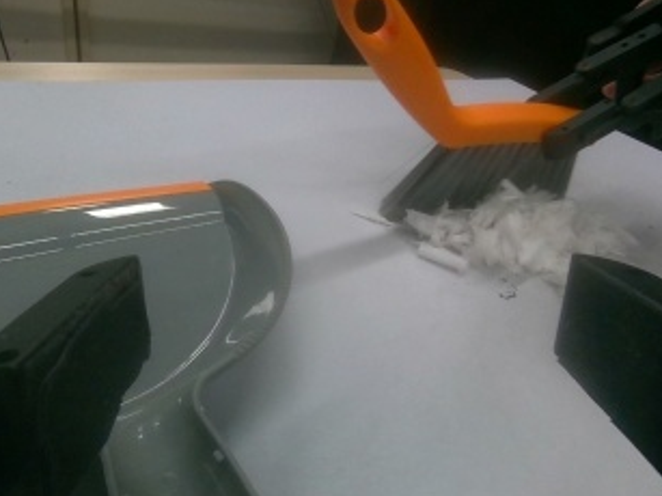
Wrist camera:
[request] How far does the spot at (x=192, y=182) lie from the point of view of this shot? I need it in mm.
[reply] around 274 millimetres
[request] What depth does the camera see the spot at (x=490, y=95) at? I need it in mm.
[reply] around 579 millimetres
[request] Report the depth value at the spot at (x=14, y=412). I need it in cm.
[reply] around 5.6 centimetres
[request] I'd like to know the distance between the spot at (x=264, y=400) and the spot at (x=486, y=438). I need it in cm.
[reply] around 8.7 centimetres
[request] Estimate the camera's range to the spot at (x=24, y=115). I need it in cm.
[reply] around 28.8 centimetres
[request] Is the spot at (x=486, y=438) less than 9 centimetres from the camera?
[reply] no
